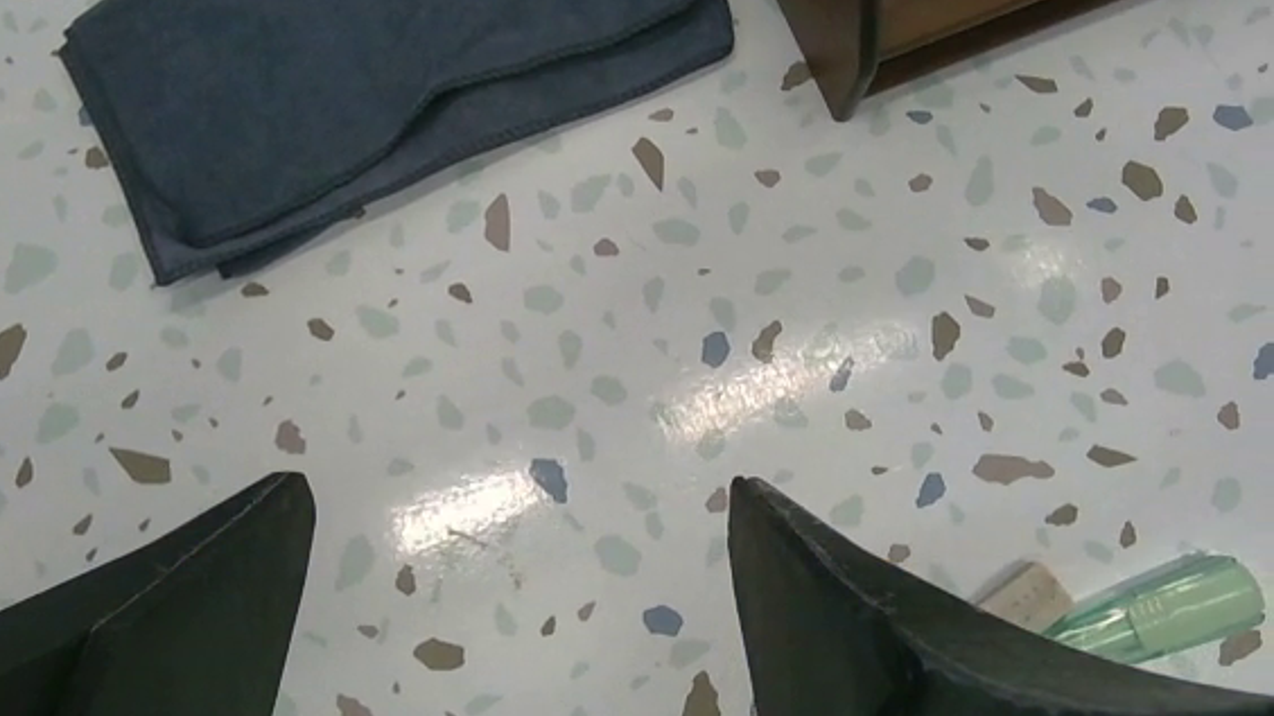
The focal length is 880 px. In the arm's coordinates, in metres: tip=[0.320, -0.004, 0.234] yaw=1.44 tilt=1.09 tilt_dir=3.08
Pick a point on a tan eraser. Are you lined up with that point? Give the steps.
Tan eraser: pixel (1031, 599)
Where the gripper would land, going straight down: (607, 537)
Offset right in the picture ~ 0.163 m
Offset up in the picture ~ -0.025 m
Picture right, in the arm's axes = (cos(yaw), sin(yaw)) = (cos(1.44), sin(1.44)) = (0.130, 0.991)
Picture up, in the arm's axes = (-sin(yaw), cos(yaw)) = (-0.991, 0.130)
Move = offset right * picture right + offset up * picture up = 0.163 * (0.130, 0.991) + (-0.025) * (-0.991, 0.130) = (0.046, 0.158) m
Goal = tip + move = (0.320, -0.004) + (0.046, 0.158) = (0.366, 0.154) m
Distance to move = sqrt(0.046**2 + 0.158**2) = 0.165 m
Lined up (within 0.02 m)? 0.165 >= 0.02, so no
